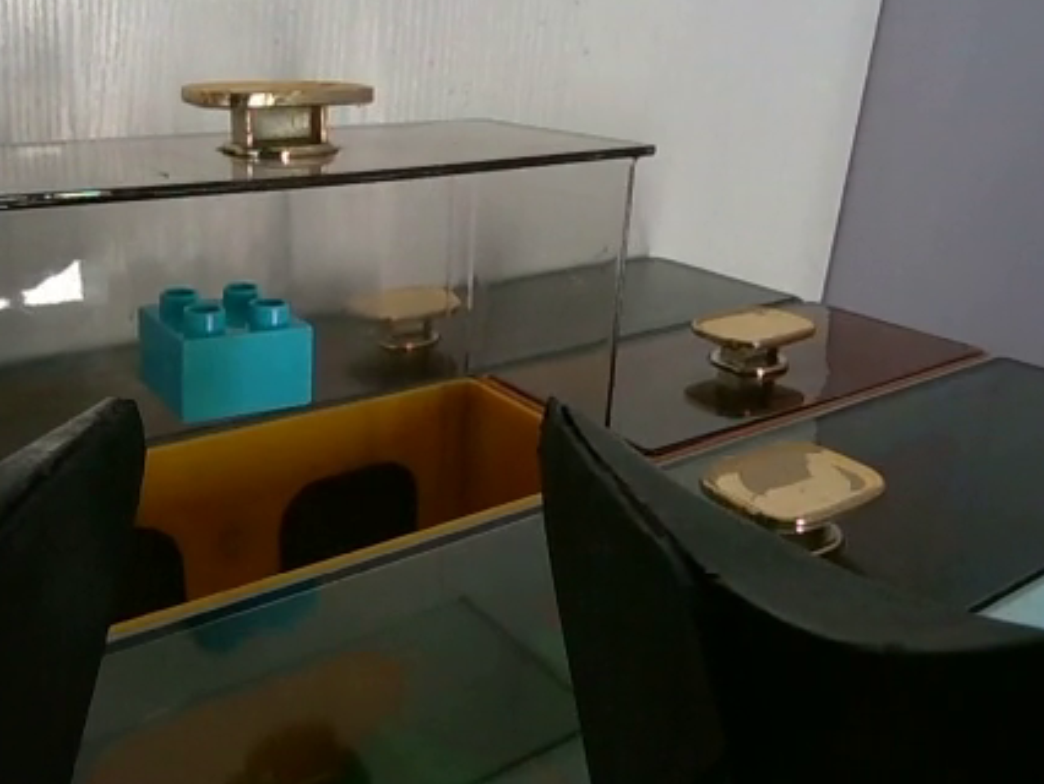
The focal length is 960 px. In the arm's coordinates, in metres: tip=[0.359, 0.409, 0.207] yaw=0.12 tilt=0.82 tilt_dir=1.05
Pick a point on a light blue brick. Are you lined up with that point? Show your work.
Light blue brick: pixel (226, 354)
Spot straight below the gripper: (171, 315)
Error right in the image ≈ 0.010 m
Error up in the image ≈ -0.009 m
Image right, in the arm's axes = (cos(yaw), sin(yaw)) = (cos(0.12), sin(0.12)) = (0.993, 0.120)
Image up, in the arm's axes = (-sin(yaw), cos(yaw)) = (-0.120, 0.993)
Move = error right × image right + error up × image up = 0.010 × (0.993, 0.120) + (-0.009) × (-0.120, 0.993) = (0.011, -0.008) m
Goal = tip + move = (0.359, 0.409) + (0.011, -0.008) = (0.370, 0.401) m
Length of the move = √(0.011² + (-0.008)²) = 0.014 m
Lined up (within 0.02 m)? 0.014 < 0.02, so yes
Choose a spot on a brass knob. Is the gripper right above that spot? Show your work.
Brass knob: pixel (278, 116)
Spot straight below the gripper: (171, 315)
Error right in the image ≈ 0.020 m
Error up in the image ≈ 0.043 m
Image right, in the arm's axes = (cos(yaw), sin(yaw)) = (cos(0.12), sin(0.12)) = (0.993, 0.120)
Image up, in the arm's axes = (-sin(yaw), cos(yaw)) = (-0.120, 0.993)
Move = error right × image right + error up × image up = 0.020 × (0.993, 0.120) + 0.043 × (-0.120, 0.993) = (0.015, 0.045) m
Goal = tip + move = (0.359, 0.409) + (0.015, 0.045) = (0.374, 0.454) m
Length of the move = √(0.015² + 0.045²) = 0.047 m
Lined up (within 0.02 m)? 0.047 ≥ 0.02, so no
